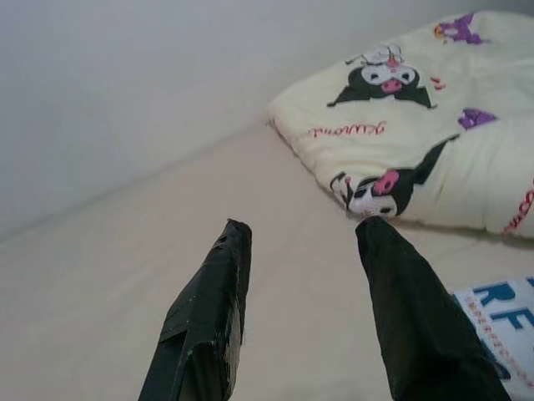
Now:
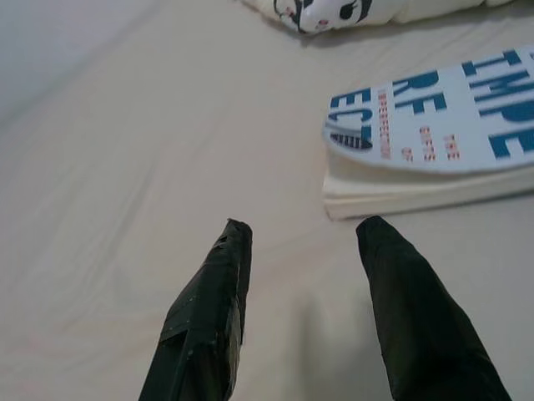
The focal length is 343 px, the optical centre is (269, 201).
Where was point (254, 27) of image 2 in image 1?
[311, 188]
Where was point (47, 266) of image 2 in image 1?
[119, 353]
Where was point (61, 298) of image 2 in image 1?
[129, 386]
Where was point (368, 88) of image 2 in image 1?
hidden
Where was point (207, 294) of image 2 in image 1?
on the gripper
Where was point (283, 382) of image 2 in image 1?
out of view
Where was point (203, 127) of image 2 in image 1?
[263, 264]
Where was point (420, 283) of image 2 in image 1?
on the gripper
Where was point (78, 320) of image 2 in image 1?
out of view
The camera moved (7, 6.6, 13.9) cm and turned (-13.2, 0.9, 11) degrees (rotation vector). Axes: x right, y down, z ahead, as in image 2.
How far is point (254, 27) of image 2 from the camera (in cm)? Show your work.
Same point in image 1: (311, 188)
Lens distortion: small
Corrected for the turn = (311, 188) rotated by (13.2, -0.9, -11) degrees = (296, 100)
Parallax in y = 100 - 27 = 73 px
Pixels from centre = 100 - 201 = -101 px
Depth = (focal length * move down - pixels from centre * move ahead) / parallax = (343 * 6.6 - (-101) * 13.9) / 73 = (2263.8 - (-1403.9)) / 73 = 3667.7 / 73 = 50.2 cm
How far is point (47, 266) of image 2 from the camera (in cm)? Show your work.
Same point in image 1: (119, 353)
Lens distortion: small
Corrected for the turn = (119, 353) rotated by (13.2, -0.9, -11) degrees = (147, 291)
Parallax in x = 147 - 47 = 100 px
Pixels from centre = 147 - 269 = -122 px
Depth = (focal length * move right - pixels from centre * move ahead) / parallax = (343 * 7 - (-122) * 13.9) / 100 = (2401 - (-1695.8)) / 100 = 4096.8 / 100 = 41.0 cm
